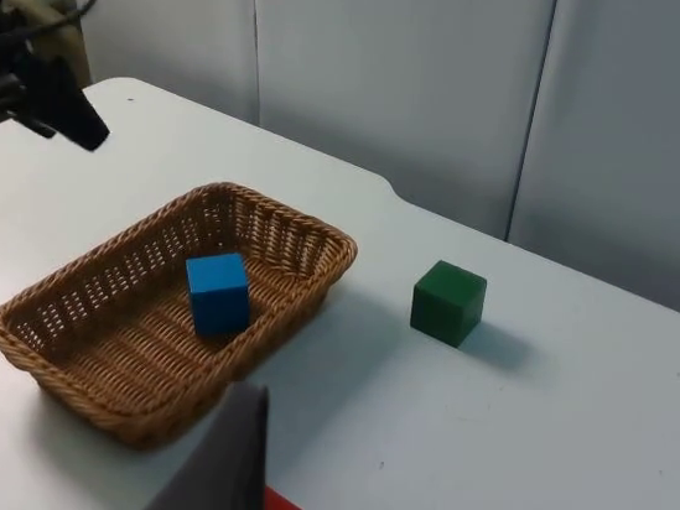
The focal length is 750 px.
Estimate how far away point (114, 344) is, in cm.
67.4
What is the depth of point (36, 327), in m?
0.65
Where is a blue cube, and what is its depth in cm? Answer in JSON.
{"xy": [219, 292], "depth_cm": 65.8}
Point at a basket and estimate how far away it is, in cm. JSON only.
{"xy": [98, 397], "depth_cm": 54.6}
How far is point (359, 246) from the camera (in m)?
0.81
